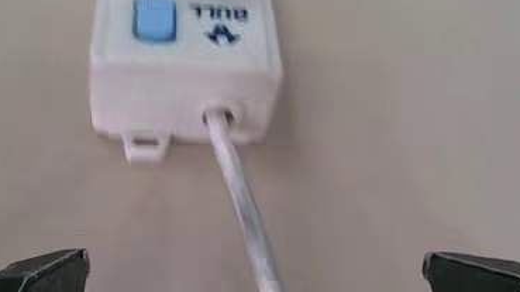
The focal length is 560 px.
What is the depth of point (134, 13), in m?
0.170
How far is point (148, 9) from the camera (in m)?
0.169
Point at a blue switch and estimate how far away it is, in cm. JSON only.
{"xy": [154, 7], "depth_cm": 16.9}
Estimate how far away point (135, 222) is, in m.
0.170
